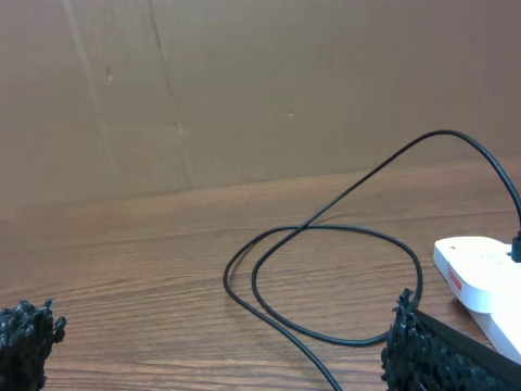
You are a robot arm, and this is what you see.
The side offset from the fingertips to the white adapter at x=509, y=291 works out to 213 mm right.
The forward offset of the white adapter at x=509, y=291 from the gripper's fingertips along the gripper's pointing direction is 136 mm.
